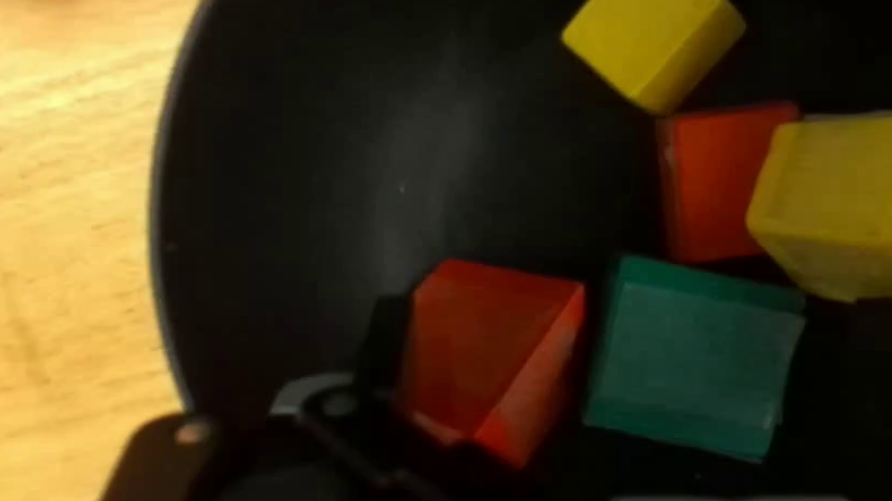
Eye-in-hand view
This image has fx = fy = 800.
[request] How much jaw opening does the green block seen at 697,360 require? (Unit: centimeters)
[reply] 4.1 cm
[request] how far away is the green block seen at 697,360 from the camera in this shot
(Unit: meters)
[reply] 0.172 m
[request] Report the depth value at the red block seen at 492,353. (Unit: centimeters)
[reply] 16.2 cm
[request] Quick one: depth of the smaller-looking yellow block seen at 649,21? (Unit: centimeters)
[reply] 16.7 cm
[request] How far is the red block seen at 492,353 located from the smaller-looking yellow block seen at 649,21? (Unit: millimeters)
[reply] 77 mm
